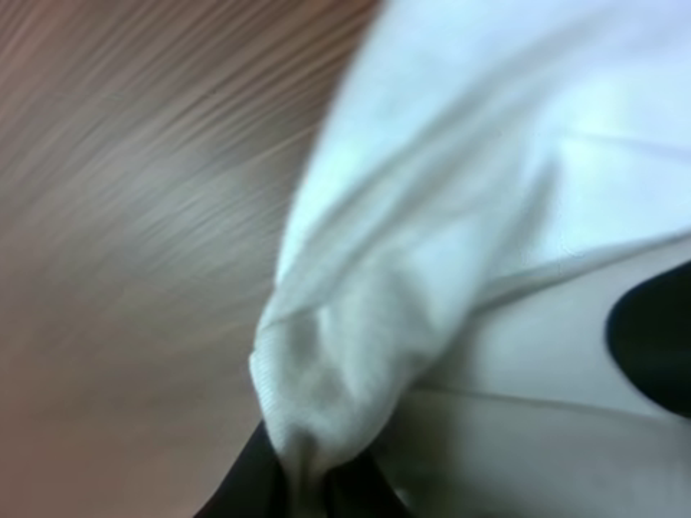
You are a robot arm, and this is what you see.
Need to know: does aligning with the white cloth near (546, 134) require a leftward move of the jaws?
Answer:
No
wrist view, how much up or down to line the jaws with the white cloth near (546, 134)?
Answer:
59 mm up
